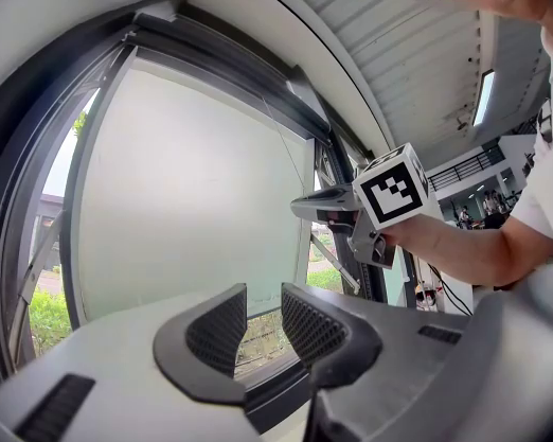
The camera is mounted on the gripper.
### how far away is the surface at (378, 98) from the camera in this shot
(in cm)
145.9 centimeters

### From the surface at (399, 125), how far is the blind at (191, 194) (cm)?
299.3 centimeters

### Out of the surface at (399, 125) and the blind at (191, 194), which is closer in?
the blind at (191, 194)

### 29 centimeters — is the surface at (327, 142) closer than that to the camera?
no

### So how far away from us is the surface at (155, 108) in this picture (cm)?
29.9 centimeters

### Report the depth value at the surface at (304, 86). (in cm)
84.3 centimeters

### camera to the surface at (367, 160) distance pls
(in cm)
216.0 centimeters

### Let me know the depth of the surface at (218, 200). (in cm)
46.0 centimeters

